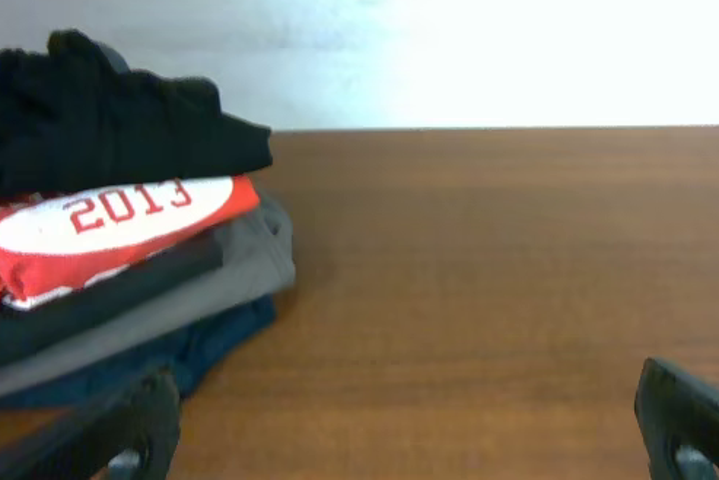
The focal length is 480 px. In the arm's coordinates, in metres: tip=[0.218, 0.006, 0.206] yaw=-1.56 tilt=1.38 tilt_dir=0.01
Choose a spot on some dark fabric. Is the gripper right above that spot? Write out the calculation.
Dark fabric: pixel (80, 127)
Where the gripper would land: below the picture
Error right in the picture: about -0.211 m
Error up in the picture: about 0.216 m
Picture right, in the arm's axes = (cos(yaw), sin(yaw)) = (cos(-1.56), sin(-1.56)) = (0.011, -1.000)
Picture up, in the arm's axes = (-sin(yaw), cos(yaw)) = (1.000, 0.011)
Move = error right * picture right + error up * picture up = -0.211 * (0.011, -1.000) + 0.216 * (1.000, 0.011) = (0.214, 0.213) m
Goal = tip + move = (0.218, 0.006) + (0.214, 0.213) = (0.432, 0.219) m
Length of the move = sqrt(0.214^2 + 0.213^2) = 0.302 m
Lined up (within 0.02 m)? 0.302 >= 0.02, so no
